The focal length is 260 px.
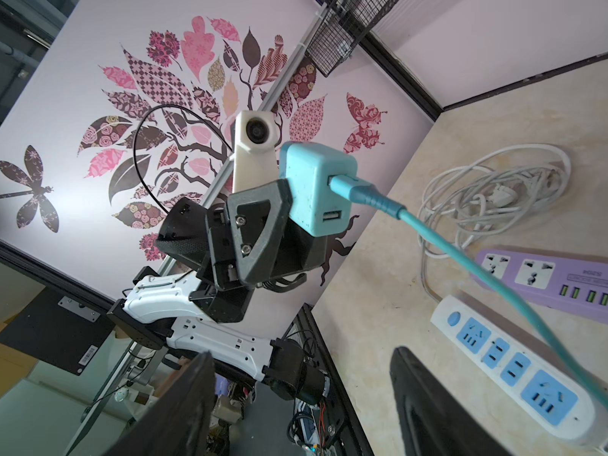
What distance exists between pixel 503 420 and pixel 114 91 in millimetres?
969

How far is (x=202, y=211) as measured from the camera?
27.9cm

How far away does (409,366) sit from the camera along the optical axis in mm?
86

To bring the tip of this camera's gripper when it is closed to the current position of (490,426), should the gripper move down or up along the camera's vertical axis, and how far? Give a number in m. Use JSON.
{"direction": "down", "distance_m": 0.166}

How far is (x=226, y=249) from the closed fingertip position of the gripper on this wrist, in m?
0.128

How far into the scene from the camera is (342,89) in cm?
77.0

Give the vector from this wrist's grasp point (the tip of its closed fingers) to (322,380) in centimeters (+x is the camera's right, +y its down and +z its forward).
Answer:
(3.8, 24.3, 43.8)

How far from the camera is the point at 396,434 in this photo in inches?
15.34

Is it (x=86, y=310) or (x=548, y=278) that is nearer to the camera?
(x=548, y=278)

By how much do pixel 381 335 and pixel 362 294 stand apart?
0.129m

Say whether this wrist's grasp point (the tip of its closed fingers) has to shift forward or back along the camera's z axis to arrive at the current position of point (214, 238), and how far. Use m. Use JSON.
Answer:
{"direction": "forward", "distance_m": 0.108}

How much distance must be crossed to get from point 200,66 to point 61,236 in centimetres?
57.8

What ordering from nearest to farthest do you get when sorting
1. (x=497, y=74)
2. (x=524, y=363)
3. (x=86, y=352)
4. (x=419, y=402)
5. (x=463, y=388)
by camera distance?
(x=419, y=402), (x=524, y=363), (x=463, y=388), (x=497, y=74), (x=86, y=352)

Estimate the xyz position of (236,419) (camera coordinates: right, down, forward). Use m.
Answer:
(-0.206, 0.543, 0.802)

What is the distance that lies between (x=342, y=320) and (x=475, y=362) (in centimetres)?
35.0

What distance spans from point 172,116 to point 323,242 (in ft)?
2.292

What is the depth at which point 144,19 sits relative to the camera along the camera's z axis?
63.7 centimetres

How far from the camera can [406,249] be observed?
583mm

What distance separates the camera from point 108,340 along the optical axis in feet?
2.923

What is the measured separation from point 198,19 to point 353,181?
804 mm

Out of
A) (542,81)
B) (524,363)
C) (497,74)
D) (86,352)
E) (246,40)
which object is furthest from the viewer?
(86,352)

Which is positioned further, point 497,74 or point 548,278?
point 497,74

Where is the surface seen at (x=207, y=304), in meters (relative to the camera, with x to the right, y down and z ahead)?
(-0.125, 0.092, 0.335)

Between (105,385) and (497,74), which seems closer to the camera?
(497,74)

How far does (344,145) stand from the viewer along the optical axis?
80.4 cm

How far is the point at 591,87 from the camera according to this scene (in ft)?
1.343

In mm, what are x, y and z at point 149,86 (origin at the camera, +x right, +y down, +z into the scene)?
(-415, -357, 670)
